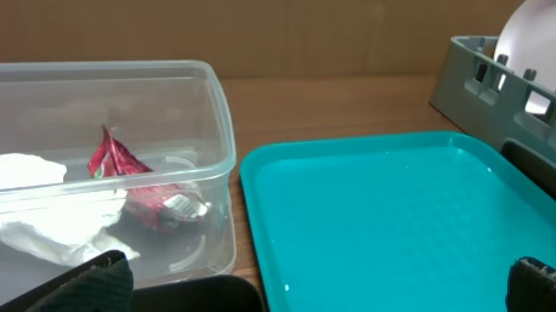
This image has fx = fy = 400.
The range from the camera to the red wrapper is 24.8 cm.
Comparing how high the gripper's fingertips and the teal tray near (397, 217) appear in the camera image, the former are lower.
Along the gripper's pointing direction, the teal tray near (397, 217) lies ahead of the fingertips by 22.8 cm.
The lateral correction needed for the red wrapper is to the left.
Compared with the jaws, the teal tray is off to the right.
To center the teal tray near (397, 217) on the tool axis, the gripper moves 7.1 cm right and 16.2 cm down.
